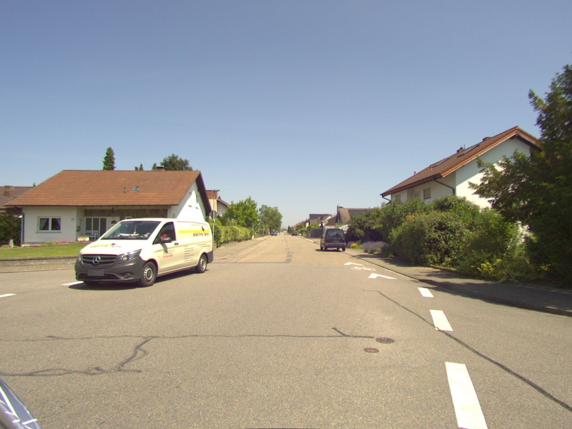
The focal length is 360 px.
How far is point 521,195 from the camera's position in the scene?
1155cm

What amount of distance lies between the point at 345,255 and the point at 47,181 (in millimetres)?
30003

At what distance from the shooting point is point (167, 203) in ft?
99.5

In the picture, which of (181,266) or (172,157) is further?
(172,157)

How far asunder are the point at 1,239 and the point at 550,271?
134ft

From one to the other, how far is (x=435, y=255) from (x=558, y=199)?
5845 millimetres

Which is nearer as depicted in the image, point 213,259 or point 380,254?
point 213,259

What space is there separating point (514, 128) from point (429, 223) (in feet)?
46.2

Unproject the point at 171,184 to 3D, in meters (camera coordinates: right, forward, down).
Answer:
(-11.12, 34.51, -2.84)

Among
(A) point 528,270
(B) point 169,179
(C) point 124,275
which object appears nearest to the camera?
(C) point 124,275

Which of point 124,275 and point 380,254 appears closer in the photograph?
point 124,275

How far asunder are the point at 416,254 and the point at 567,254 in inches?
296

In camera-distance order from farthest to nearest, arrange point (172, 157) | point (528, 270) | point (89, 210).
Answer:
point (172, 157), point (89, 210), point (528, 270)

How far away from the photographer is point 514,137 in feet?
80.2

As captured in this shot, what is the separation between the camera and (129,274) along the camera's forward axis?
9.08 meters

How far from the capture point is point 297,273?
41.4 ft

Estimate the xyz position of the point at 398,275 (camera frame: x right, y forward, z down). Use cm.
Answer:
(416, 1328, 219)

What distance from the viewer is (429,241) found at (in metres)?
15.4

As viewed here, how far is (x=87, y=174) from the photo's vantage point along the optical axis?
36826 mm

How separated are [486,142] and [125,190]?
30.3 m

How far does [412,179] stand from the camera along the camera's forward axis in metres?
33.7

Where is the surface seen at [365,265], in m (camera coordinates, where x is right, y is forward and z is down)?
(3.83, 17.26, 2.38)

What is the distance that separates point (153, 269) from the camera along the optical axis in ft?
31.5
